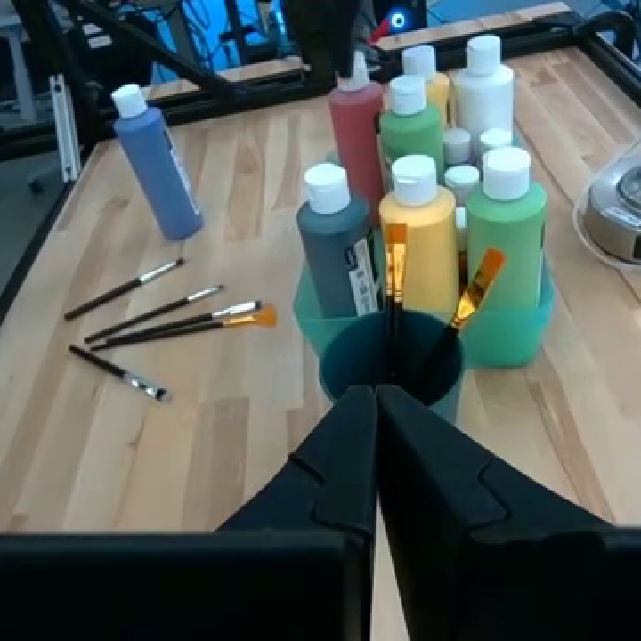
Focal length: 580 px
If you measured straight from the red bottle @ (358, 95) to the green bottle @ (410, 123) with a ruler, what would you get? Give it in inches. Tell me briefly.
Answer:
roughly 3.0 inches
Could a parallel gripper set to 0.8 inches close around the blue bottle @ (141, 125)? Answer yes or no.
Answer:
No
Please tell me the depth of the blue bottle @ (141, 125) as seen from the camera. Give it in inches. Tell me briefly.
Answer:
About 21.9 inches from the camera.
